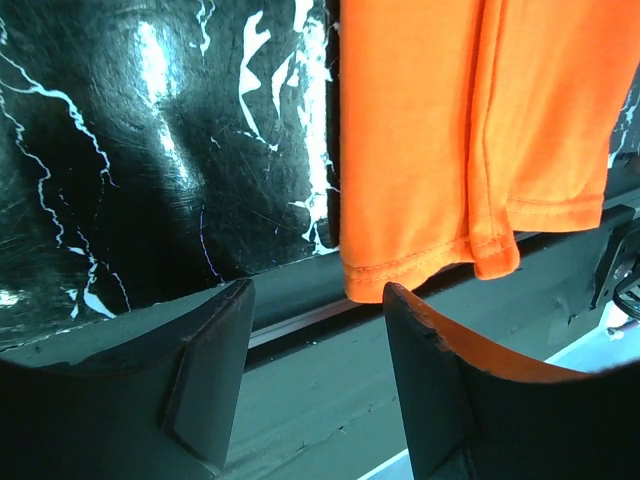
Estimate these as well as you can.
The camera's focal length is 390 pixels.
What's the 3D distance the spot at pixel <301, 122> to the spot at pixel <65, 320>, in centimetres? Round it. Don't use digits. ten centimetres
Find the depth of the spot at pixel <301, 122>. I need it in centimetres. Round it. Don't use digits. thirteen centimetres
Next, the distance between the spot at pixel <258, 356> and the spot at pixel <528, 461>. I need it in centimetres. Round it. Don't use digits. twelve centimetres
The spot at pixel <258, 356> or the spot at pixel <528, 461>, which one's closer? the spot at pixel <528, 461>
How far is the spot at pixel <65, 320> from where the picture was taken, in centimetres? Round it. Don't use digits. twelve centimetres
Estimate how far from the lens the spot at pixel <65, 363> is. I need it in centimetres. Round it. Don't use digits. twelve centimetres
